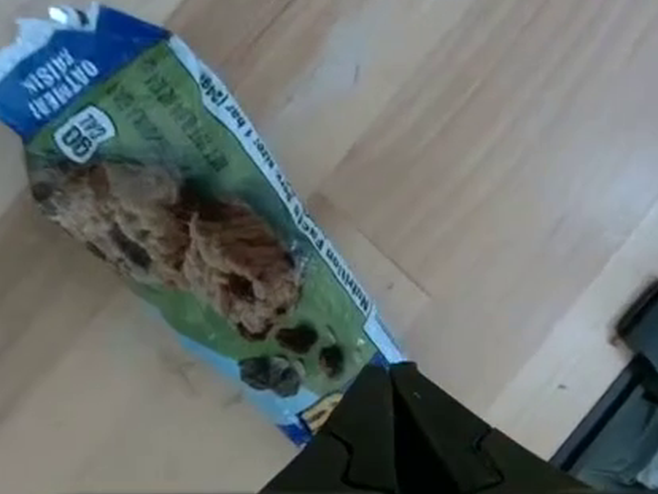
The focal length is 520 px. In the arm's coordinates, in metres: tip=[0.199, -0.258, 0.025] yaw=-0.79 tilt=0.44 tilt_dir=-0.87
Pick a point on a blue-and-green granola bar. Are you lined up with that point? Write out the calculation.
Blue-and-green granola bar: pixel (174, 223)
Where the gripper would land: (343, 342)
Error right in the image: about -0.036 m
Error up in the image: about 0.032 m
Image right, in the arm's axes = (cos(yaw), sin(yaw)) = (cos(-0.79), sin(-0.79)) = (0.704, -0.710)
Image up, in the arm's axes = (-sin(yaw), cos(yaw)) = (0.710, 0.704)
Move = error right * image right + error up * image up = -0.036 * (0.704, -0.710) + 0.032 * (0.710, 0.704) = (-0.003, 0.048) m
Goal = tip + move = (0.199, -0.258) + (-0.003, 0.048) = (0.196, -0.210) m
Length of the move = sqrt((-0.003)^2 + 0.048^2) = 0.048 m
Lined up (within 0.02 m)? 0.048 >= 0.02, so no
